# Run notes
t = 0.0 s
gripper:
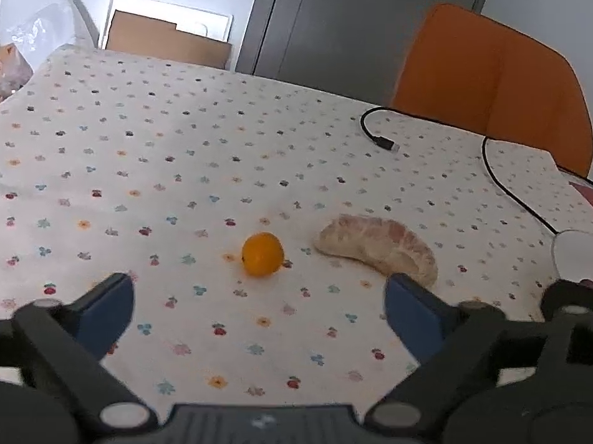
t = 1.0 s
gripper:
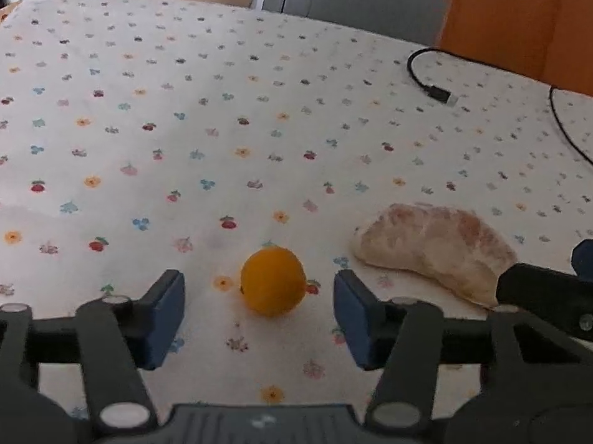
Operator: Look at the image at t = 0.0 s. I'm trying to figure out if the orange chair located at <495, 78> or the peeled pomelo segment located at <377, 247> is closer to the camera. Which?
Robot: peeled pomelo segment
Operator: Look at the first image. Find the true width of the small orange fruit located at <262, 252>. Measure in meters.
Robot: 0.026
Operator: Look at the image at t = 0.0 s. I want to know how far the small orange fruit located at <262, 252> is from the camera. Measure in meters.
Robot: 0.264
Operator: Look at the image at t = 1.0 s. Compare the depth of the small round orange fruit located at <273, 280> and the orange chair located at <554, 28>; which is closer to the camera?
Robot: small round orange fruit
